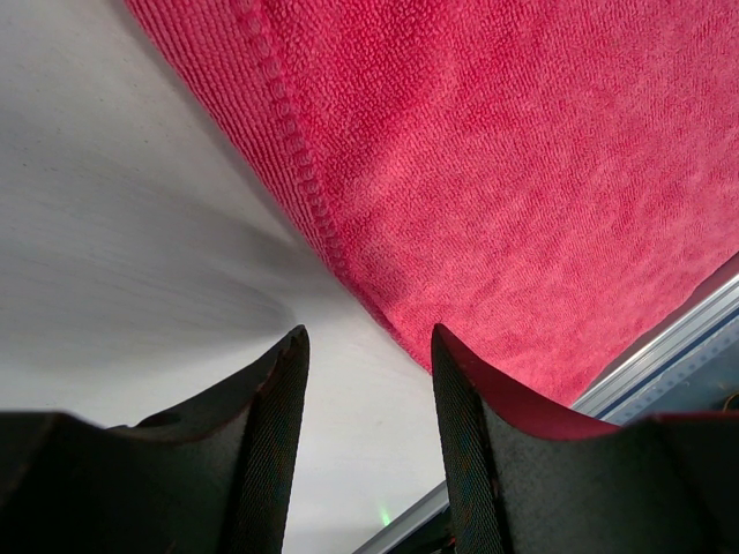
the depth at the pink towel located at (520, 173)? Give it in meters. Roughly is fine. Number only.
0.15
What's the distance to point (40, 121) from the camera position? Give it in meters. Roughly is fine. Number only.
0.09
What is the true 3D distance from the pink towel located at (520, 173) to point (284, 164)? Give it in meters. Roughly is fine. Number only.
0.08
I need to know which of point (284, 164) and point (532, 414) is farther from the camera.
point (284, 164)
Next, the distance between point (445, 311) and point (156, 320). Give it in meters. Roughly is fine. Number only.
0.10
